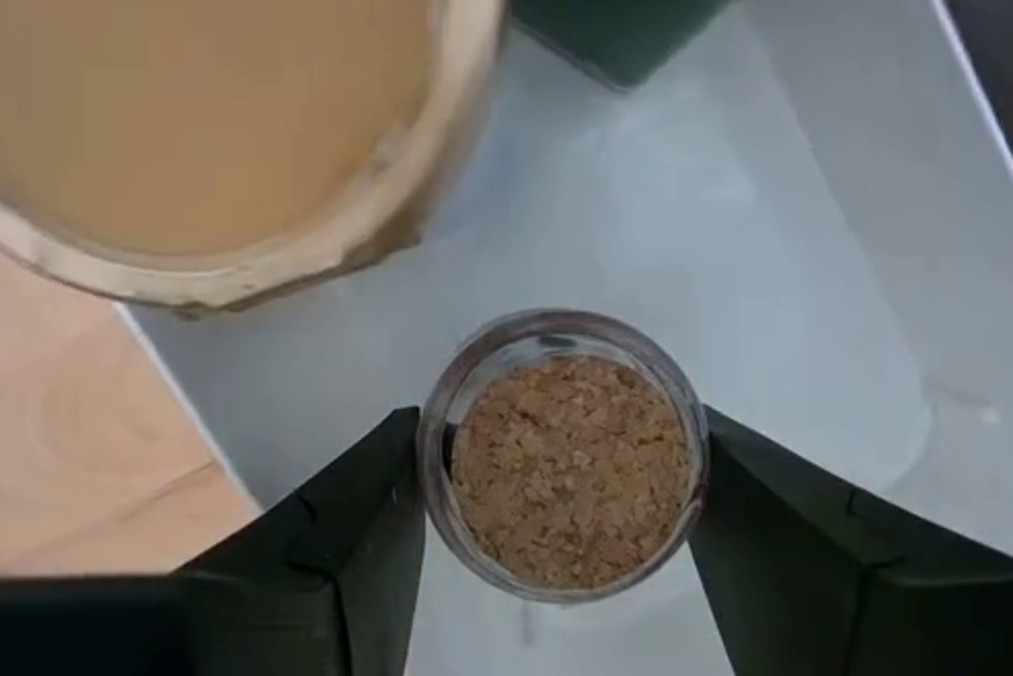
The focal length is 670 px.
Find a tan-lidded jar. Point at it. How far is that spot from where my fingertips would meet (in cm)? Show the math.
Where the fingertips would meet: at (545, 429), depth ≈ 11.0 cm
Tan-lidded jar: at (527, 338), depth ≈ 8.7 cm
Forward = object depth - fingertip depth = 8.7 - 11.0 = -2.3 cm
Right of the fingertips ≈ -0.5 cm
Down from the fingertips ≈ -1.6 cm
Distance = √(forward² + right² + down²) = √((-2.3)² + (-0.5)² + (-1.6)²) = 2.8 cm
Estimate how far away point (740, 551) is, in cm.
8.0
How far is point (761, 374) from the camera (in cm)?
17.3
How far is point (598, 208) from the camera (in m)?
0.166
